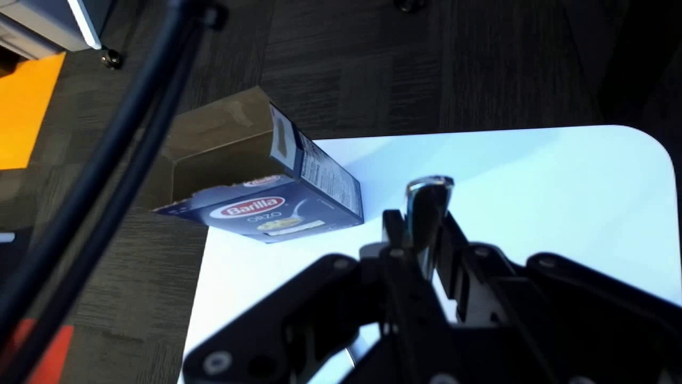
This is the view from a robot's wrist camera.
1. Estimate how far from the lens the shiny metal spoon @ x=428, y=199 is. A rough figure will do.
Roughly 14 centimetres from the viewpoint.
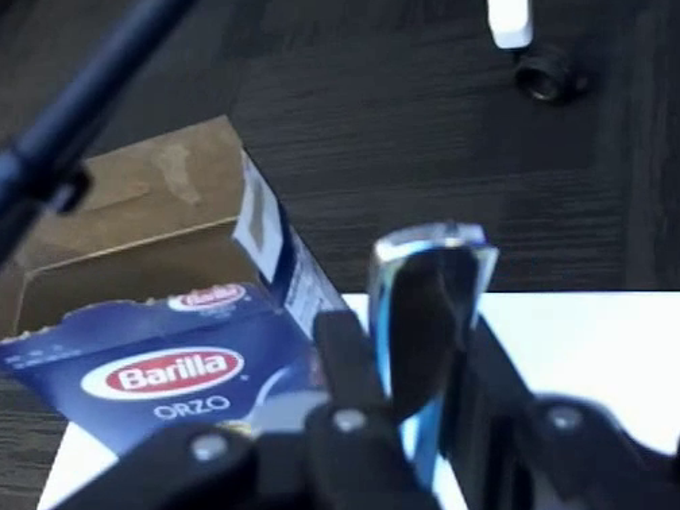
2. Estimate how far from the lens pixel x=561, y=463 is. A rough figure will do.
Roughly 12 centimetres from the viewpoint.
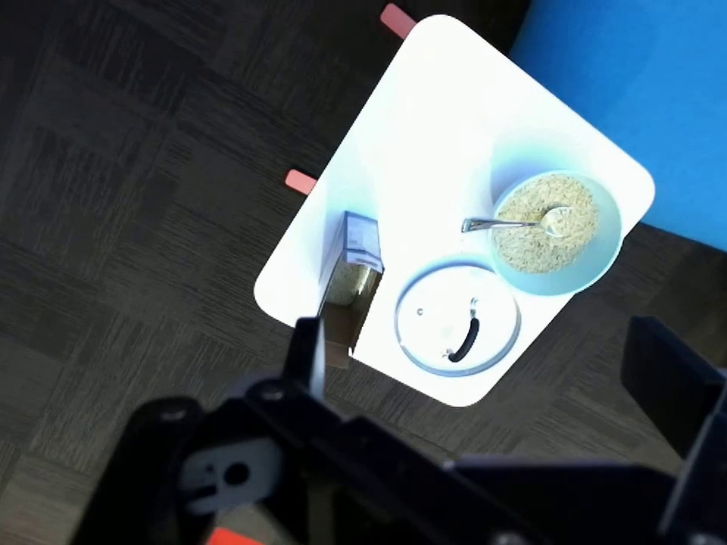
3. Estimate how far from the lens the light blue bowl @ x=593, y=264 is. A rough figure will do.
Roughly 63 centimetres from the viewpoint.
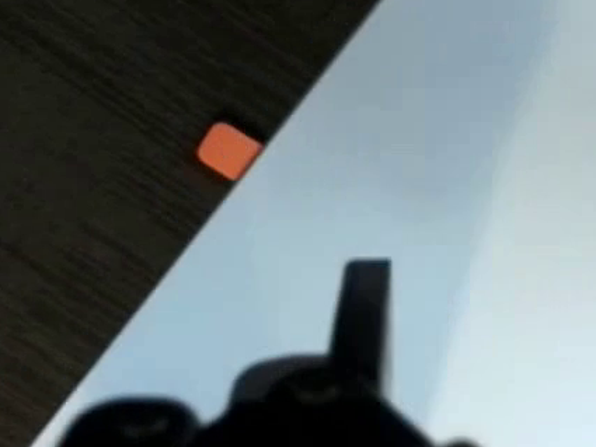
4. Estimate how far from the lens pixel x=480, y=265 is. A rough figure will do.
Roughly 20 centimetres from the viewpoint.
